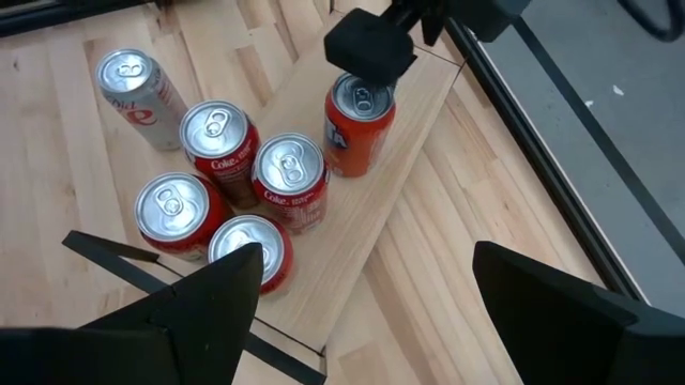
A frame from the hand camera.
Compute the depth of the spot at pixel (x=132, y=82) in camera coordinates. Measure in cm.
34
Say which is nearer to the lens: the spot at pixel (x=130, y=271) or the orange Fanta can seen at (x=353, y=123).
spot at pixel (x=130, y=271)
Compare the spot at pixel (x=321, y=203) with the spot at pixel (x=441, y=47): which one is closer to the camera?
spot at pixel (x=321, y=203)
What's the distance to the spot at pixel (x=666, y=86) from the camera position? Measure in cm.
161
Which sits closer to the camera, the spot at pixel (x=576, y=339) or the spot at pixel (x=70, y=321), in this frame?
spot at pixel (x=576, y=339)
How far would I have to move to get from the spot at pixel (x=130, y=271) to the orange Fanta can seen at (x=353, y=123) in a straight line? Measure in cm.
20
